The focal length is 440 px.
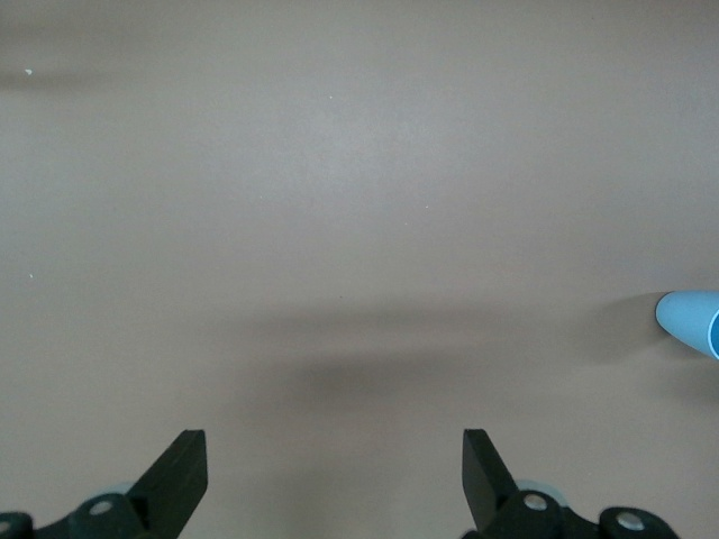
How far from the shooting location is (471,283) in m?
0.56

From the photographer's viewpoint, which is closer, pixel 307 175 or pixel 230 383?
pixel 307 175

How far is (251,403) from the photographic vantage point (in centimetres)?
58.4

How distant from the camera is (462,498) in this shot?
24.09 inches

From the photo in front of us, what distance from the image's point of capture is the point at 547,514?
3.92 inches

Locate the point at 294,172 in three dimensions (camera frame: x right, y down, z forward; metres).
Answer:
(-0.084, -0.125, 0.535)

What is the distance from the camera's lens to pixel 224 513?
61.2 centimetres

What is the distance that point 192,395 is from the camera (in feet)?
1.91

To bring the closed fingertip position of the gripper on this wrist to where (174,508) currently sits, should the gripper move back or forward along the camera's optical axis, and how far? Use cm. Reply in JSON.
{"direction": "back", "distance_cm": 3.8}

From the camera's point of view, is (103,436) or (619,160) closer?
(619,160)

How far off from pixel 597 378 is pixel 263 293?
0.46m

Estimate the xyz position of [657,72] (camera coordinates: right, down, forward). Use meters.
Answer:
(0.356, -0.244, 0.522)

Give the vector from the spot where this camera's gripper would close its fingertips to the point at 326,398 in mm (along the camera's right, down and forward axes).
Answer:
(-39, 104, 420)

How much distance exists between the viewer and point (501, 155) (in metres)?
0.54

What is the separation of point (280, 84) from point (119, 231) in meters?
0.27

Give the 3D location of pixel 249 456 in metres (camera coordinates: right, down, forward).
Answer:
(-0.156, 0.251, 0.598)

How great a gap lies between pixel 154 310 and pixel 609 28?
0.66 meters

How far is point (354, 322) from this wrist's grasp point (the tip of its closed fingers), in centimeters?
40.4

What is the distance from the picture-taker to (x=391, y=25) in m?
0.51

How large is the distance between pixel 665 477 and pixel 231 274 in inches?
26.21

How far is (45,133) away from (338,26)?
376 millimetres

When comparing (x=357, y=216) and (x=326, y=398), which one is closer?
(x=357, y=216)

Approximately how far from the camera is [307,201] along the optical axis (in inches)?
21.30

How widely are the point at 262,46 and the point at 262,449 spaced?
51.8 centimetres

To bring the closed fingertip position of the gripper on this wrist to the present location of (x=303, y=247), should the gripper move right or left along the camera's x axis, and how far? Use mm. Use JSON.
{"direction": "left", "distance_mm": 64}
